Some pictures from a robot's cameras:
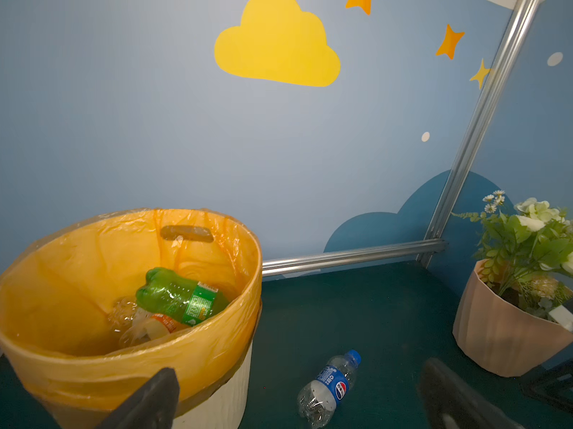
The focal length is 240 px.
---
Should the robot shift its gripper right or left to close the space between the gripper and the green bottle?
left
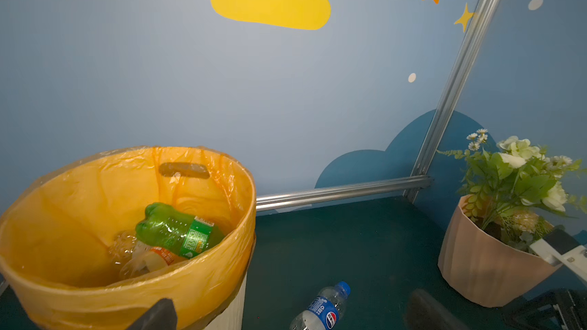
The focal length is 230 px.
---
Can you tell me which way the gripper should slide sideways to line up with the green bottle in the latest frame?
left
